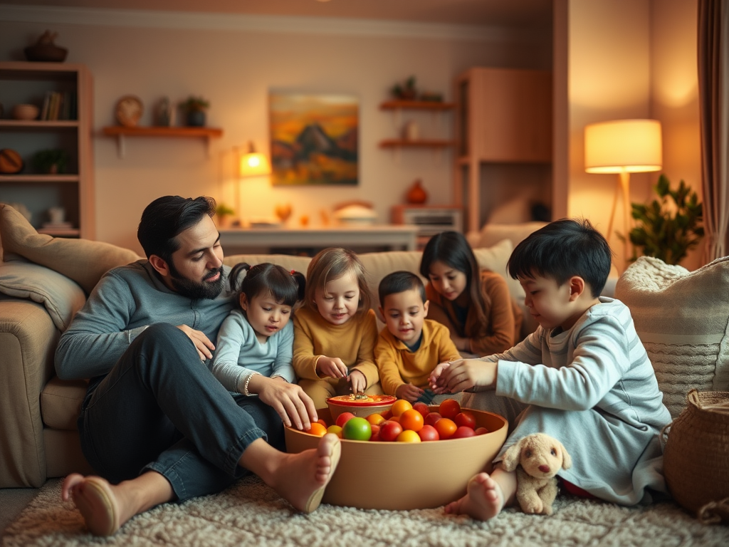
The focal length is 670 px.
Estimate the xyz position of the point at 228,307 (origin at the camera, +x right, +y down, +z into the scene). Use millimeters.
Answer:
(-441, 110, 2172)

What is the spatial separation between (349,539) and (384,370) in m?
0.77

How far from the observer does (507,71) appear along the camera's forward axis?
573 cm

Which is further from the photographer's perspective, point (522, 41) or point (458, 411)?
point (522, 41)

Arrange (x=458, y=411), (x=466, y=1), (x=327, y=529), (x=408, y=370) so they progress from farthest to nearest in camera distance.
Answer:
(x=466, y=1) → (x=408, y=370) → (x=458, y=411) → (x=327, y=529)

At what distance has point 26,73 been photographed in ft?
17.5

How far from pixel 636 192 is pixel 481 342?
9.00 feet

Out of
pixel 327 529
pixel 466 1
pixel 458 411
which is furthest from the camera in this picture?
pixel 466 1

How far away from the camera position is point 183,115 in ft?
18.7

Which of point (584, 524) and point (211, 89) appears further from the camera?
point (211, 89)

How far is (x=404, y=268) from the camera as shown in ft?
8.90

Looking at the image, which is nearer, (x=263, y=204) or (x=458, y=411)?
(x=458, y=411)

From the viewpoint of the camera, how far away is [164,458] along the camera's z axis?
5.43 ft

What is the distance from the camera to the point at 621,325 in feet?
5.53

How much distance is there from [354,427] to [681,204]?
2.84 m

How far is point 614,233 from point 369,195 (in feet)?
7.45

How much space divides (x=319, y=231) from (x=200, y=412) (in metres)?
3.52

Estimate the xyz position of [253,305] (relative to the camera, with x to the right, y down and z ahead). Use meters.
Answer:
(-0.34, 0.10, 2.05)

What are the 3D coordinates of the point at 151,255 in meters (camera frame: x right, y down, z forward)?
(-0.64, -0.05, 2.00)

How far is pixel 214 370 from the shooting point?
1892 mm

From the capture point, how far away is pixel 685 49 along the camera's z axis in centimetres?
410

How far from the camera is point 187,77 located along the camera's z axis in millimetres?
5703

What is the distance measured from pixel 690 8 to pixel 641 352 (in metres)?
3.18
